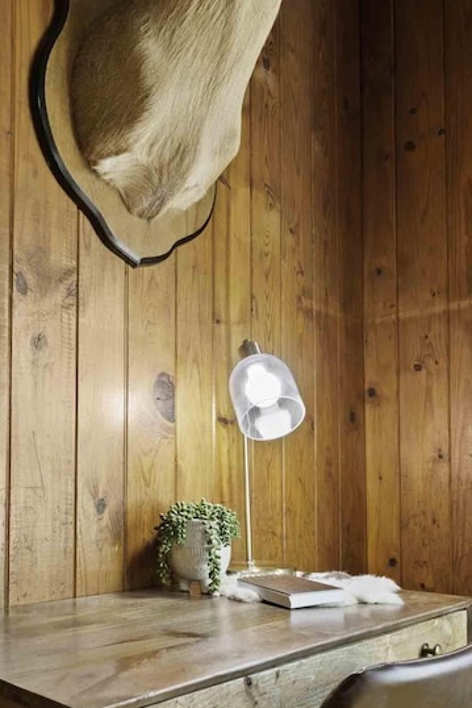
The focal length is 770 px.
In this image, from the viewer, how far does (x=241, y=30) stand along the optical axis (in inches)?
57.0

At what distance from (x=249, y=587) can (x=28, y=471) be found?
48 cm

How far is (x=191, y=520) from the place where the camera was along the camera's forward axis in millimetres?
1539

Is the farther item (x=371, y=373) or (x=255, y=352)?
(x=371, y=373)

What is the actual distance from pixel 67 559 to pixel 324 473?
37.3 inches

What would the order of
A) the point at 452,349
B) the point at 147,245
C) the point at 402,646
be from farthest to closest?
the point at 452,349, the point at 147,245, the point at 402,646

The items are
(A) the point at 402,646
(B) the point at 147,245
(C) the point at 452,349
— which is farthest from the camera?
(C) the point at 452,349

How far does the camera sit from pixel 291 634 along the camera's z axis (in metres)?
1.18

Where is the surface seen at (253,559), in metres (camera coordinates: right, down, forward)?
(0.04, 0.47, 1.79)

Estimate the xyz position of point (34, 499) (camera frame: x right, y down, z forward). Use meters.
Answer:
(-0.37, 0.27, 1.39)

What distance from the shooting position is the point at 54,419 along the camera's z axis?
56.8 inches

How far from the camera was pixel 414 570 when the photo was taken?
2236 millimetres

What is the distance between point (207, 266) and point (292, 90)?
702mm

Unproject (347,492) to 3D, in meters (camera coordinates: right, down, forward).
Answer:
(0.32, 0.40, 2.30)

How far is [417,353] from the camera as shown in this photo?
2.30 meters

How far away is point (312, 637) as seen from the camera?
3.82 ft

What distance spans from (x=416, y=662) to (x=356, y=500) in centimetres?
145

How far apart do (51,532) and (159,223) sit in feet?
2.30

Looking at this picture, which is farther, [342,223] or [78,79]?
[342,223]

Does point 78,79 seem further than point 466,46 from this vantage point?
No

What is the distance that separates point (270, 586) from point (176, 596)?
18cm

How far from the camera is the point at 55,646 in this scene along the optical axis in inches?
41.5

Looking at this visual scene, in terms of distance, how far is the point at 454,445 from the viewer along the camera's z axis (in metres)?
2.20
